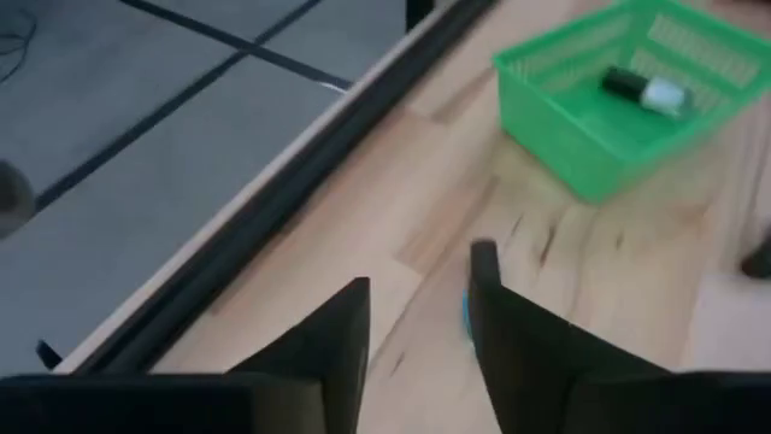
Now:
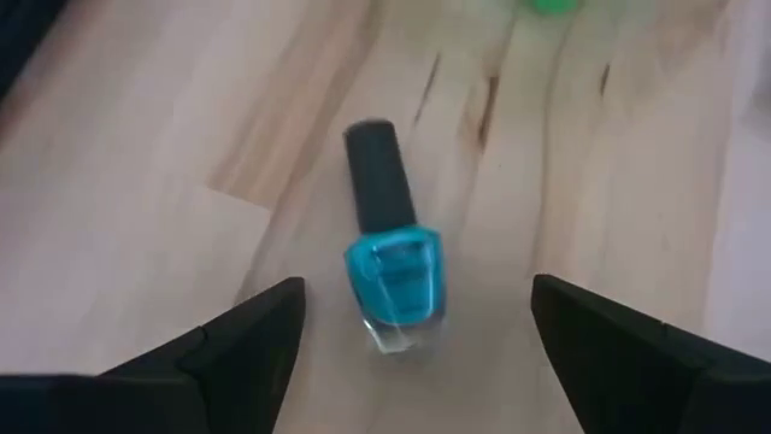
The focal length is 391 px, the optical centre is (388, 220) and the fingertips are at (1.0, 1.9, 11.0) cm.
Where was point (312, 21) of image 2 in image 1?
[457, 186]
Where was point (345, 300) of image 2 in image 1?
[457, 328]
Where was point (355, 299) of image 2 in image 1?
[465, 329]
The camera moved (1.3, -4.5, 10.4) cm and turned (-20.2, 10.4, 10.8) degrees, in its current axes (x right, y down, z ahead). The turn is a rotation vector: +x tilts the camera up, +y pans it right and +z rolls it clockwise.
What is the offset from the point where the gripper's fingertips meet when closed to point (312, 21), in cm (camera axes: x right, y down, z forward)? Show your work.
Same point in image 1: (457, 186)
Lens distortion: small
With the camera's turn undone = (457, 186) rotated by (20.2, -10.4, -10.8) degrees = (366, 31)
Shift in x = 366 - 312 = 54 px
Pixels from centre = 366 - 388 = -22 px
Depth = (focal length * move right - pixels from centre * move ahead) / shift = (391 * 1.3 - (-22) * 10.4) / 54 = (508.3 - (-228.8)) / 54 = 737.1 / 54 = 13.7 cm
Right of the camera = (x - centre x) * depth / focal length = (312 - 388) * 13.7 / 391 = -2.7 cm
Down from the camera = (y - centre y) * depth / focal length = (21 - 220) * 13.7 / 391 = -7.0 cm
From the fingertips = (right, down, depth) - fingertips = (-2.7, -7.0, 13.7) - (1.0, 1.9, 11.0) = (-3.7, -8.9, 2.7) cm
Between the fingers? no
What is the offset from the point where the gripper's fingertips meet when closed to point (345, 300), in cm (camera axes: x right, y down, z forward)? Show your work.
Same point in image 1: (457, 328)
Lens distortion: small
With the camera's turn undone = (457, 328) rotated by (20.2, -10.4, -10.8) degrees = (389, 180)
Shift in y = 180 - 300 = -120 px
Pixels from centre = 180 - 220 = -40 px
Depth = (focal length * move down - pixels from centre * move ahead) / shift = (391 * (-4.5) - (-40) * 10.4) / (-120) = (-1759.5 - (-416)) / (-120) = -1343.5 / (-120) = 11.2 cm
Right of the camera = (x - centre x) * depth / focal length = (345 - 388) * 11.2 / 391 = -1.2 cm
Down from the camera = (y - centre y) * depth / focal length = (300 - 220) * 11.2 / 391 = 2.3 cm
From the fingertips = (right, down, depth) - fingertips = (-1.2, 2.3, 11.2) - (1.0, 1.9, 11.0) = (-2.2, 0.4, 0.2) cm
Between the fingers? maybe
